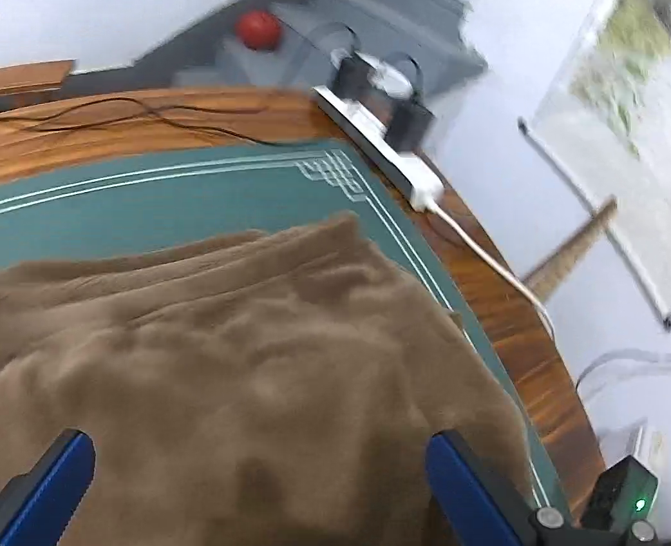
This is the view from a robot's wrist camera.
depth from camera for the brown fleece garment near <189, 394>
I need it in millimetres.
208mm
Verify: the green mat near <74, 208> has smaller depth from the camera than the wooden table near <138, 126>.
yes
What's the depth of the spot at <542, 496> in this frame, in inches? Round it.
12in
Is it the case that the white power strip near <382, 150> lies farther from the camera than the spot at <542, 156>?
no
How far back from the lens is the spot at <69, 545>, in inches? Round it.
5in
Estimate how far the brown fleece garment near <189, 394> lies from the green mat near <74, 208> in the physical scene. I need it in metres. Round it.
0.24m
